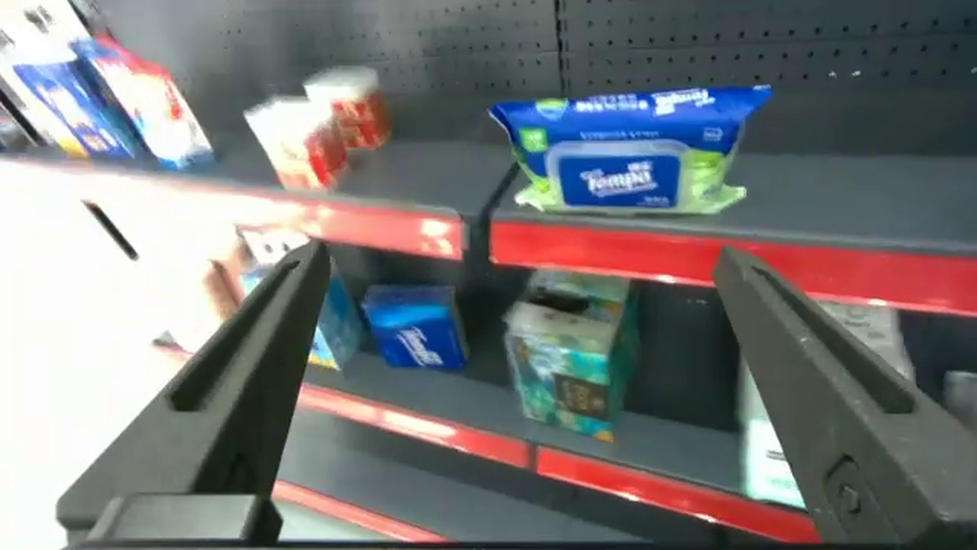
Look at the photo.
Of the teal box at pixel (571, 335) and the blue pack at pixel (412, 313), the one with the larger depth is the blue pack.
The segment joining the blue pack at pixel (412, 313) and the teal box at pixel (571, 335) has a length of 9.9 inches.
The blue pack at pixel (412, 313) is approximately 5.5 inches in width.
